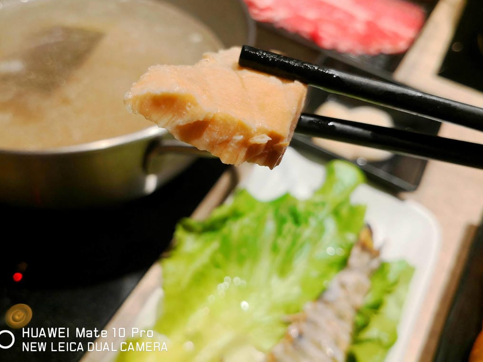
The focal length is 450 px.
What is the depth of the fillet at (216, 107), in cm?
15.0
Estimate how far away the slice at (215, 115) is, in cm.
15.0
